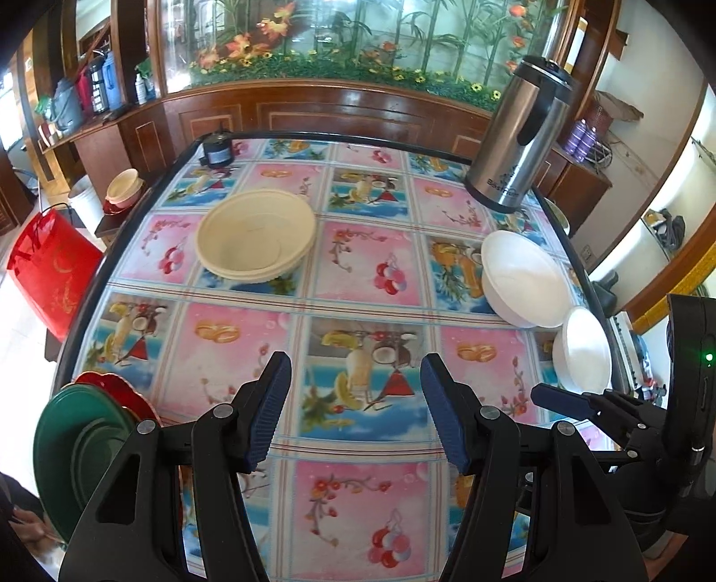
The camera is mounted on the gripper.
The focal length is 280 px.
Input: Guess how far the spot at (x=451, y=397) is from the lens. In centimeters, please.
Output: 8.5
Input: how much behind the spot at (x=240, y=449) is the spot at (x=510, y=219)
In centimeters, please.
Output: 38.1
Input: i need the depth for the spot at (x=475, y=362)
In centimeters, please.
Output: 28.0
Input: Give me the depth of the spot at (x=402, y=455). In centimeters, please.
Output: 22.0
Input: Is it the spot at (x=383, y=509) or the spot at (x=275, y=119) that's farther from the camera?
Output: spot at (x=275, y=119)
Input: Please determine how far apart the spot at (x=402, y=455) and the spot at (x=275, y=119) are. In centimeters, please.
Output: 126.1
